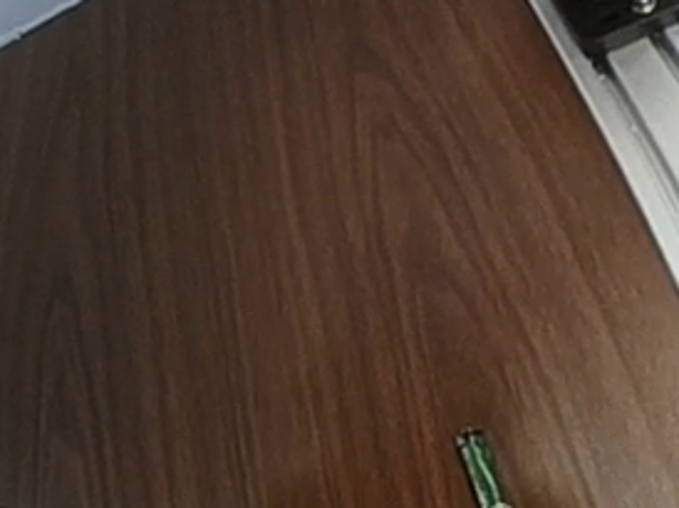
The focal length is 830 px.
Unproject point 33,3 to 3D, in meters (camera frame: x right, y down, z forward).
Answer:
(-0.241, -0.200, 0.612)

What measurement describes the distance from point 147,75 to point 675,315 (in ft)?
1.090

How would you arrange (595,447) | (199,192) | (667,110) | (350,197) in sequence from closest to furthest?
(595,447), (667,110), (350,197), (199,192)

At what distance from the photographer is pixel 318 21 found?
0.445 meters

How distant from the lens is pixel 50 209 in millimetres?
459

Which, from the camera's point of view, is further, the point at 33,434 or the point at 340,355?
the point at 33,434

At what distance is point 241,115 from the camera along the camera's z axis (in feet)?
1.416

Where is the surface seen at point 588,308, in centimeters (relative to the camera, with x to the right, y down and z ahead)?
(9.5, 2.1, 30.8)

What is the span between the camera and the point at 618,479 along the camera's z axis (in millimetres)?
272

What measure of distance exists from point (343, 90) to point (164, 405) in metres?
0.176

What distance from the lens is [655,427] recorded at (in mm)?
276

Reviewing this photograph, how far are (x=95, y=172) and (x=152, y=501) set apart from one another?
203 millimetres

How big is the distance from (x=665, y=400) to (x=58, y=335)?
28.9cm

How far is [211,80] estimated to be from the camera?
45.6 cm

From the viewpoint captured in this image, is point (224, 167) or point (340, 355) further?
point (224, 167)

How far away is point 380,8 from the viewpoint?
1.413 ft

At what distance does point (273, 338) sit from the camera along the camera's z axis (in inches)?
14.03

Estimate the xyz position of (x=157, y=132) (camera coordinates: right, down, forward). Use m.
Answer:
(-0.101, -0.068, 0.454)

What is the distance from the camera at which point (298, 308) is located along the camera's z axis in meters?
0.359

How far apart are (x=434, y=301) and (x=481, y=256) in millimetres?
26

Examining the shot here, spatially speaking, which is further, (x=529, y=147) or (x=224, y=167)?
(x=224, y=167)

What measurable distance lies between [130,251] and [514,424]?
0.714ft

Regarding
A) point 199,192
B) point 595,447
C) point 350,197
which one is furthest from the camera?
point 199,192
